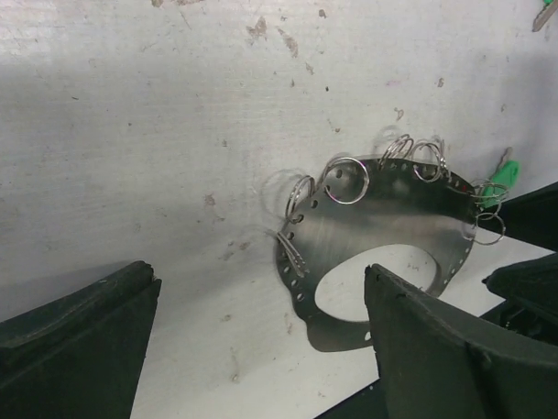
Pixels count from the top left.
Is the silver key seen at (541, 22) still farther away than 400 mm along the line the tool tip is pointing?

Nope

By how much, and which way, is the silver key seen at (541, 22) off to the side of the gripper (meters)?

0.185 m right

